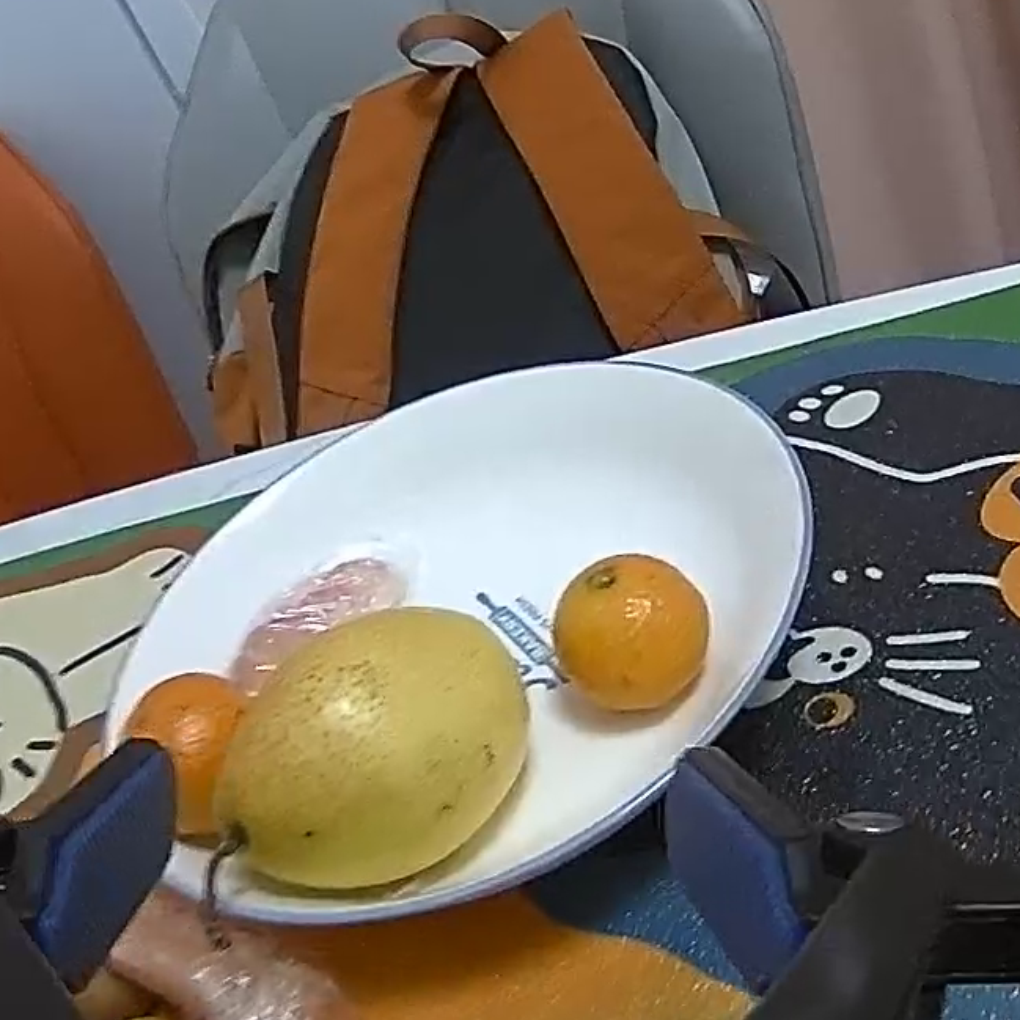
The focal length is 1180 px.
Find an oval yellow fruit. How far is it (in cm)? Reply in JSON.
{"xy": [379, 747], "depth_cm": 24.4}
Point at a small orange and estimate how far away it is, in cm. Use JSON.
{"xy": [632, 620], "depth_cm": 27.2}
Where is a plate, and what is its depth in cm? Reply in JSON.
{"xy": [502, 484], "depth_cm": 37.3}
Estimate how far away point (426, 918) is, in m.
0.274
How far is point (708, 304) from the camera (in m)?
0.619
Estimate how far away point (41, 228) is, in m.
0.999
